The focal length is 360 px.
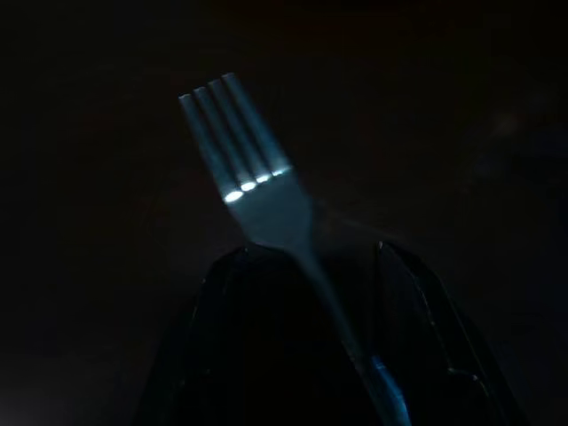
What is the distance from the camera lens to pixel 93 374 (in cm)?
9.2

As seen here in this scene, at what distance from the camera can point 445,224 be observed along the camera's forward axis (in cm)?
10.7

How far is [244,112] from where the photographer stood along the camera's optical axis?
0.11 metres

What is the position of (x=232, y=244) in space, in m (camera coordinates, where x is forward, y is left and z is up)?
(0.103, 0.016, -0.009)

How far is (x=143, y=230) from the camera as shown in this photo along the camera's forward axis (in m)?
0.11

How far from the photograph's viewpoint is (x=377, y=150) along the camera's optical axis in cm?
11.6

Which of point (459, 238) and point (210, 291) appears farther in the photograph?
point (459, 238)

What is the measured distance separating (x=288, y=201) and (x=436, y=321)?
0.05 meters

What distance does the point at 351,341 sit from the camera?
0.288 feet

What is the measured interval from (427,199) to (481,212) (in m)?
0.02

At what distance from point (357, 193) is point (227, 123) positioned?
46 mm

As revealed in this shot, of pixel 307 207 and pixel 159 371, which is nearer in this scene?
pixel 159 371

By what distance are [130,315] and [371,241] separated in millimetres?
70

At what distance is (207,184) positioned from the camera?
109 mm

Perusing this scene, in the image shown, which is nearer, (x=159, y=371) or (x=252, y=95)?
(x=159, y=371)

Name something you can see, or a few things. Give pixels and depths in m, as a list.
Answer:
- tines (233, 134): 0.111 m

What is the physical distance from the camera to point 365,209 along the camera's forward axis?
0.355 feet

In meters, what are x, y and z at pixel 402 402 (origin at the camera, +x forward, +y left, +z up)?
(0.081, -0.026, -0.043)
